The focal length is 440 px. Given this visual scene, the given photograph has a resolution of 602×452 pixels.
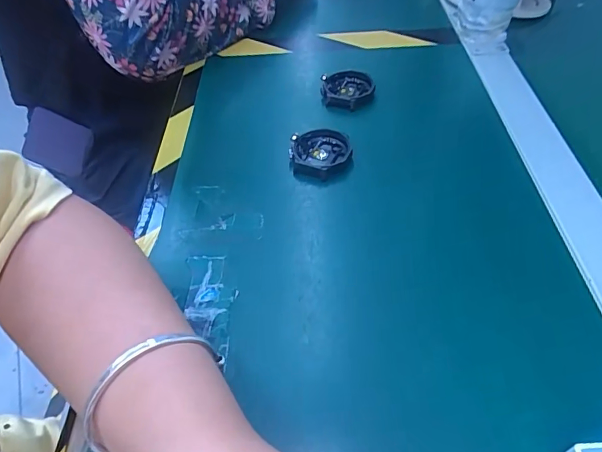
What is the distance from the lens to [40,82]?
1.836 ft

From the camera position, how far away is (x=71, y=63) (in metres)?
0.510

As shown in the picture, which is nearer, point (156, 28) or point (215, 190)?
point (215, 190)

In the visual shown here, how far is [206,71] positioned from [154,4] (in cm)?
8.3

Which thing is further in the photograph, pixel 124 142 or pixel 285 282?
pixel 124 142

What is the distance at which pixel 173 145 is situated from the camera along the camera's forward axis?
1.459ft

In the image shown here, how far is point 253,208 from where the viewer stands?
33.1 cm

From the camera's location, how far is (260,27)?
51.1cm

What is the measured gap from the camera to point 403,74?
492mm

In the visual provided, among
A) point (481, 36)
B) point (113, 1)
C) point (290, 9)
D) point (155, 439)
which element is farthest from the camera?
point (290, 9)

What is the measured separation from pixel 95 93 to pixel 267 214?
34.7 cm

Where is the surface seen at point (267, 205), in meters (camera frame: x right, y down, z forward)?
(-0.025, -0.015, 0.331)

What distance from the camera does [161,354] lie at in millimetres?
180

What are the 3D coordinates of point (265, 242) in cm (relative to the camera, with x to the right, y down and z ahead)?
(-2.5, 1.2, 30.8)

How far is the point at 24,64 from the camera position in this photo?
0.548 meters

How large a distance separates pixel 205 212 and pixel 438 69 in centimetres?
32.1

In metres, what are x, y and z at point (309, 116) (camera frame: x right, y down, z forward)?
(0.008, -0.105, 0.421)

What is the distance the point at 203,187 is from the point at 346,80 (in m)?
0.182

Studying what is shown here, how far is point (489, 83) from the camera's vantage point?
0.438 meters

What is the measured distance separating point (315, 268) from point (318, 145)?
4.83 inches

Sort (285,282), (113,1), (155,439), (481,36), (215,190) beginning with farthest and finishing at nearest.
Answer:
1. (481,36)
2. (113,1)
3. (215,190)
4. (285,282)
5. (155,439)

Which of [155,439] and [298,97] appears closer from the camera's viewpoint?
[155,439]
